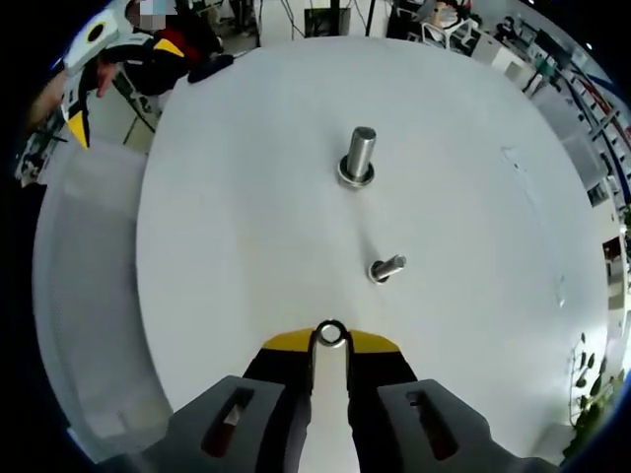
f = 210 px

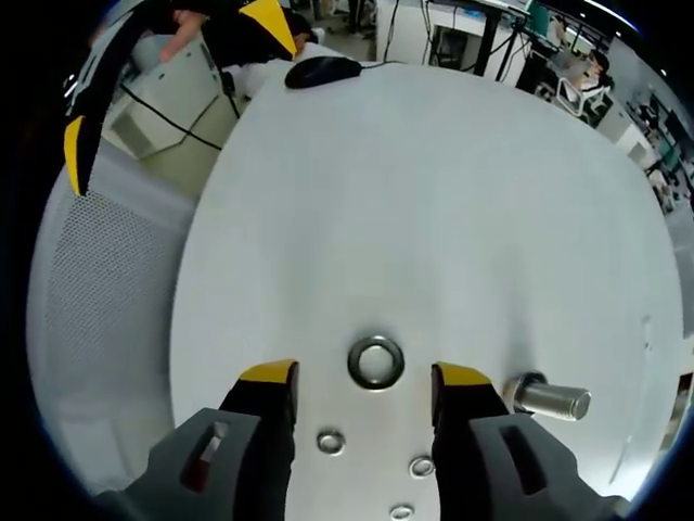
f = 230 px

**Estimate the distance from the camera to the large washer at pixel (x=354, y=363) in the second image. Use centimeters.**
about 14cm

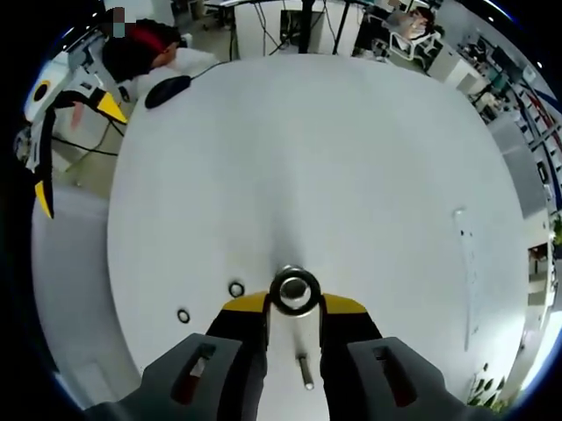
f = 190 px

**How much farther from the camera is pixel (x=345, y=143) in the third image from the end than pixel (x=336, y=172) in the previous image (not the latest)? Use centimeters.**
4cm

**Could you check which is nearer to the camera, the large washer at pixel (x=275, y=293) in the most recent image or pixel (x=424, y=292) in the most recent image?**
the large washer at pixel (x=275, y=293) in the most recent image

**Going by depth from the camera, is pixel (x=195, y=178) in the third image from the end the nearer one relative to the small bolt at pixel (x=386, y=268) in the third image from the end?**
no

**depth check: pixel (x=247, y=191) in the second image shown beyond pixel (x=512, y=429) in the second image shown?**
yes

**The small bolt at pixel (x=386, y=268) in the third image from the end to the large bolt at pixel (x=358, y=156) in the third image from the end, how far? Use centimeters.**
about 9cm

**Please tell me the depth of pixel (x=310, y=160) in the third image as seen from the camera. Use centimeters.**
about 24cm

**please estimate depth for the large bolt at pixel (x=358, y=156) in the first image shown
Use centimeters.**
about 16cm

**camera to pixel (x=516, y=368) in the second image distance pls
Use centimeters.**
about 13cm

